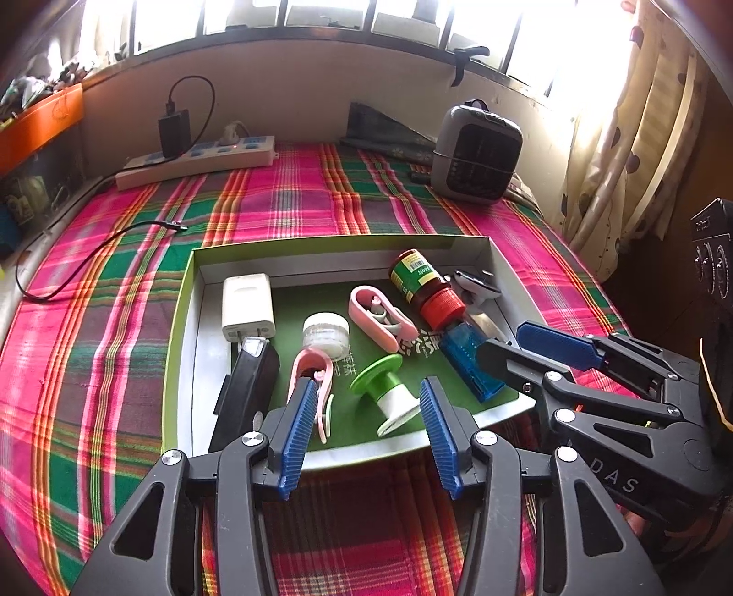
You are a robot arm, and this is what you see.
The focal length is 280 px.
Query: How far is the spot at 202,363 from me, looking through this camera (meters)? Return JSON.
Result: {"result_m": 0.152}
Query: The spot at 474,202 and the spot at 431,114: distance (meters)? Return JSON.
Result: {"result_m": 0.215}
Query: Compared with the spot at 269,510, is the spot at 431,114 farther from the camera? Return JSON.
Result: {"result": true}
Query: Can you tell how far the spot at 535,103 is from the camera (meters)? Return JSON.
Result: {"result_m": 0.397}
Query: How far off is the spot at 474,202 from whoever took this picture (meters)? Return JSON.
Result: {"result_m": 0.353}
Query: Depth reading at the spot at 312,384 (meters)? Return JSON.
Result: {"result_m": 0.112}
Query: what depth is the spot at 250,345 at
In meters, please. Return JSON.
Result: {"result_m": 0.138}
